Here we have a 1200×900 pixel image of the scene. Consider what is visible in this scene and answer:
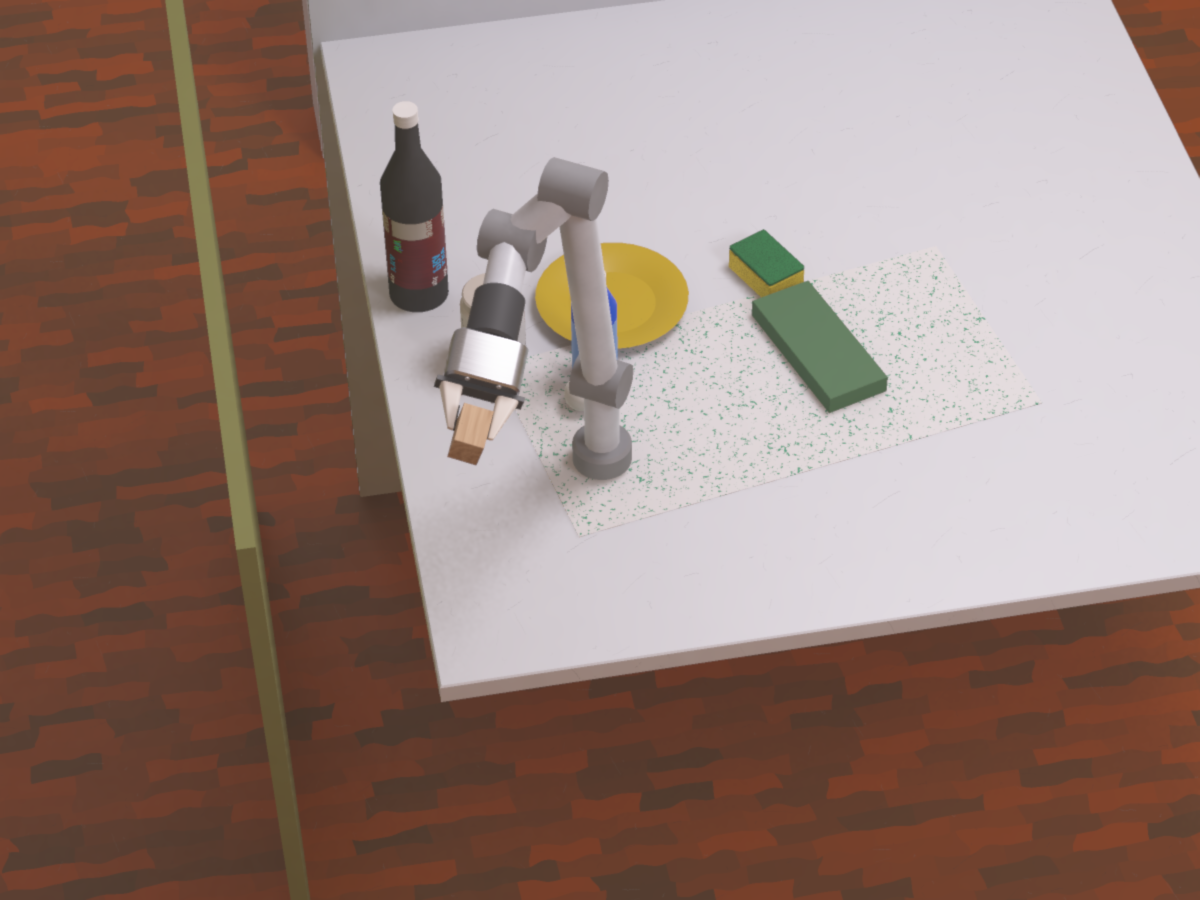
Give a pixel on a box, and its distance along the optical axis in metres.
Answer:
(819, 346), 3.487 metres

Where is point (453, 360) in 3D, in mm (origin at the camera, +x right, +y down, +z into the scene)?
(-151, -92, 2919)

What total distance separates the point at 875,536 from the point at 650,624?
296mm

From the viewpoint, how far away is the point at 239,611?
175.91 inches

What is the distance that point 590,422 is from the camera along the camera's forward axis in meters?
3.325

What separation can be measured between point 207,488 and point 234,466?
1.666 m

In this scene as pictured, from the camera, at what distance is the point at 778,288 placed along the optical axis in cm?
356.4

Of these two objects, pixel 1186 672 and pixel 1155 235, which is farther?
pixel 1186 672

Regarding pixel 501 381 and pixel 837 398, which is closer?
pixel 501 381

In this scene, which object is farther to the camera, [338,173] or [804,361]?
[338,173]

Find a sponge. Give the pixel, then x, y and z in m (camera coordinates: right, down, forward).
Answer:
(765, 264), at (0.209, -0.234, 3.572)

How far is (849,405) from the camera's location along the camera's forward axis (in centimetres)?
345.3

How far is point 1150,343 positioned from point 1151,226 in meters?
0.217

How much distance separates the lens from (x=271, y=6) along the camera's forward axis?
551.5 cm

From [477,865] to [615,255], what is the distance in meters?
1.017

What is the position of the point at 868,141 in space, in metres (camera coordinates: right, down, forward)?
(0.360, -0.413, 3.791)

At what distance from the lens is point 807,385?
3476 millimetres

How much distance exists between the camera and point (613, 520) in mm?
3330

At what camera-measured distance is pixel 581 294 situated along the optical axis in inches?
122.80
